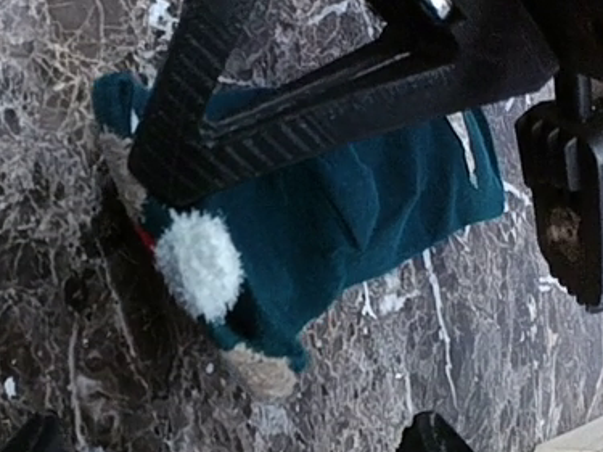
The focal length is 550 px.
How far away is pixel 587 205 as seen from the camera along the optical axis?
12.1 cm

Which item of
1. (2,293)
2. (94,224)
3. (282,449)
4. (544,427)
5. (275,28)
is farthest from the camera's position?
(544,427)

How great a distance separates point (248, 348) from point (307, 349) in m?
0.094

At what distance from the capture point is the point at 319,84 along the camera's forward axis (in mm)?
107

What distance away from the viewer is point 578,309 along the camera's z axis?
1.208 ft

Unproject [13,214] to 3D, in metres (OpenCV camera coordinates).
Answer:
(-0.079, -0.004, 0.137)

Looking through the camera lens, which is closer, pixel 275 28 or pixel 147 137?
pixel 147 137

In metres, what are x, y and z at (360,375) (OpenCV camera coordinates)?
(0.024, 0.059, 0.213)

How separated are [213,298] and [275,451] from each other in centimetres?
10.2

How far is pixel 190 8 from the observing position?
3.45 inches

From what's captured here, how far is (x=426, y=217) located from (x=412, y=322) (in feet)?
0.156

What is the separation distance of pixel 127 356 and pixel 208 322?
6.1 cm

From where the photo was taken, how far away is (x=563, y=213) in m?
0.135

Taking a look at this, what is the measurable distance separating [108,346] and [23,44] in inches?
3.73

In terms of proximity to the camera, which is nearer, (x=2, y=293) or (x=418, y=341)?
(x=2, y=293)

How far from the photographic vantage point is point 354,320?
0.215 meters

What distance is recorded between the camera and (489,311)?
28.2 centimetres

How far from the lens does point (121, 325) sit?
153 mm

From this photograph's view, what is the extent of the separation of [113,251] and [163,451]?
0.063m

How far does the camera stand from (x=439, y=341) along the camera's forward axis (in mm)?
250

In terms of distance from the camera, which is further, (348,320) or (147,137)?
(348,320)

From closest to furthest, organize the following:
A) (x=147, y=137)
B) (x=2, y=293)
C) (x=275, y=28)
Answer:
(x=147, y=137)
(x=2, y=293)
(x=275, y=28)

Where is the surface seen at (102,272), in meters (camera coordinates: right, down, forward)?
(-0.058, 0.013, 0.152)
